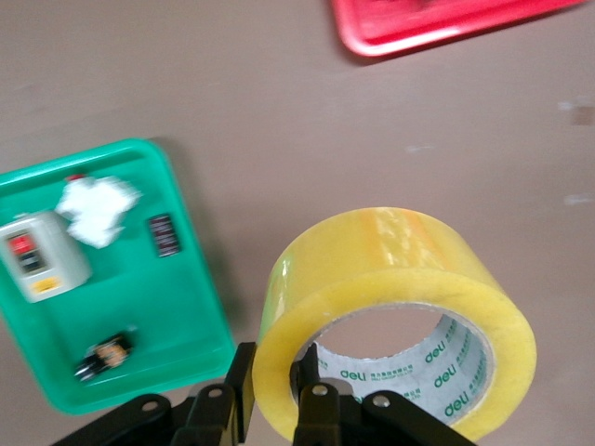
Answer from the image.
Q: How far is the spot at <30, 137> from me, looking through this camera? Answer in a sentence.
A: That's 434 mm.
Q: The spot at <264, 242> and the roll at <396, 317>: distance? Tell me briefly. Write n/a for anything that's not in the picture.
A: 222 mm
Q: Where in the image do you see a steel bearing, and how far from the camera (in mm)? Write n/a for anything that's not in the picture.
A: n/a
